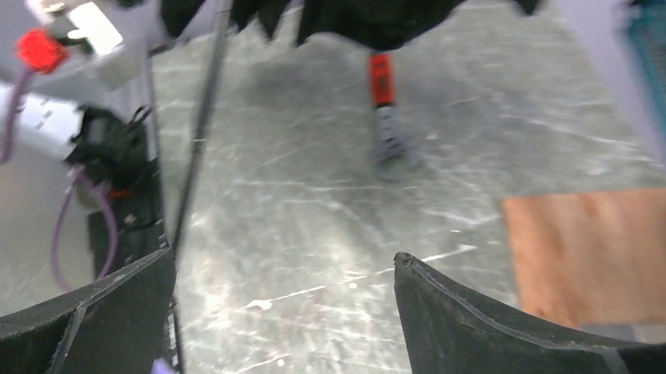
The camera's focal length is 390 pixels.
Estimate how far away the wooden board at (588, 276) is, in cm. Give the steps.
Actual size: about 17.2 cm
Endpoints: (584, 193), (591, 323)
Size in pixels = sqrt((591 - 584)^2 + (323 - 193)^2) = 130 px
Depth = focal length * actual size / size in pixels = 390 * 17.2 / 130 = 51.6 cm
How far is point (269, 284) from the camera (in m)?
0.556
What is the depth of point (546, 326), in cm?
7.9
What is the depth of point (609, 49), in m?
0.564
